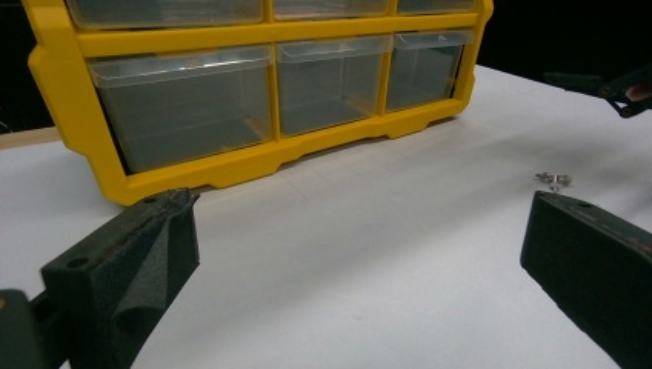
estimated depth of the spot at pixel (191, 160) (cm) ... 26.4
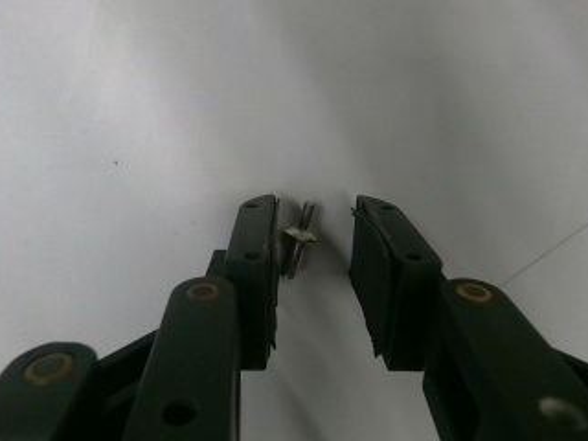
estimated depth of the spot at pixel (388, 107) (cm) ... 10.9
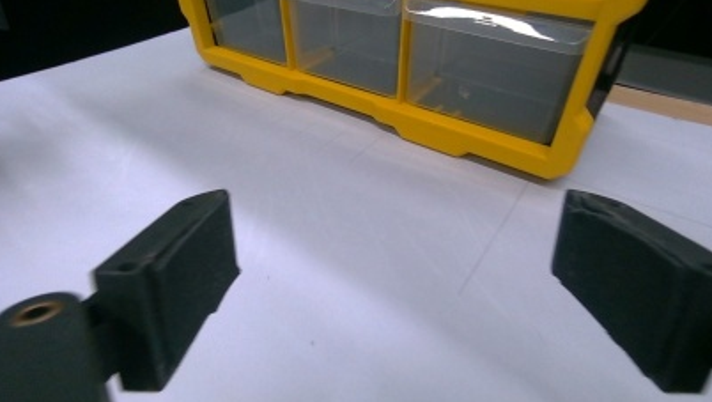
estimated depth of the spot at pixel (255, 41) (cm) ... 37.8
